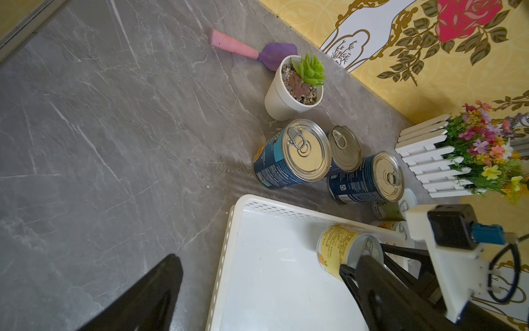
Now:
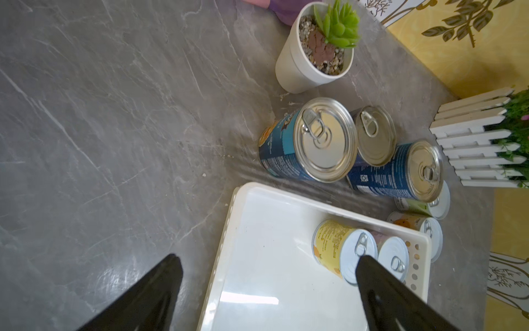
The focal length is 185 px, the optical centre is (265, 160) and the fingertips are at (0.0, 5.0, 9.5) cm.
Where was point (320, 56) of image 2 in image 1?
[298, 91]
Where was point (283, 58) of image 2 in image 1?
[270, 94]
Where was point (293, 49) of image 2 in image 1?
[277, 86]
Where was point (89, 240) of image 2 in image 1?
[107, 244]
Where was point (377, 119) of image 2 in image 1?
[345, 135]
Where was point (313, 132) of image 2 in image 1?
[297, 144]
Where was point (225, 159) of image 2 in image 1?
[226, 174]
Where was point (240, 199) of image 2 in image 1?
[239, 207]
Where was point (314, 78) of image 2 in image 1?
[295, 107]
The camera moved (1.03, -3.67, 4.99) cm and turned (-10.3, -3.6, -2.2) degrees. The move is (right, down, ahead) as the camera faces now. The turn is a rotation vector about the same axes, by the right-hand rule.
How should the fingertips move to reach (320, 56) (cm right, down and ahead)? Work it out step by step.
Same point in image 1: (298, 91)
Lens distortion: small
With the camera's turn undone = (298, 91) rotated by (10.3, 3.6, 2.2) degrees = (317, 50)
Shift in y = 50 - 56 = -6 px, too small to triangulate
Depth: about 24.1 cm
Right of the camera: about 7.2 cm
Down from the camera: about -12.7 cm
Offset = (right, down, depth) - fingertips = (7.2, -12.7, 24.1) - (0.0, 5.0, 9.5) = (7.2, -17.7, 14.6) cm
Between the fingers? no
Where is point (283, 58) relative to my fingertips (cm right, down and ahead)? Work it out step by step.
Same point in image 1: (270, 94)
Lens distortion: small
With the camera's turn undone = (270, 94) rotated by (10.3, 3.6, 2.2) degrees = (286, 54)
Shift in y = 54 - 58 = -4 px, too small to triangulate
Depth: about 26.6 cm
Right of the camera: about 2.5 cm
Down from the camera: about -13.7 cm
Offset = (right, down, depth) - fingertips = (2.5, -13.7, 26.6) - (0.0, 5.0, 9.5) = (2.5, -18.7, 17.1) cm
Between the fingers? no
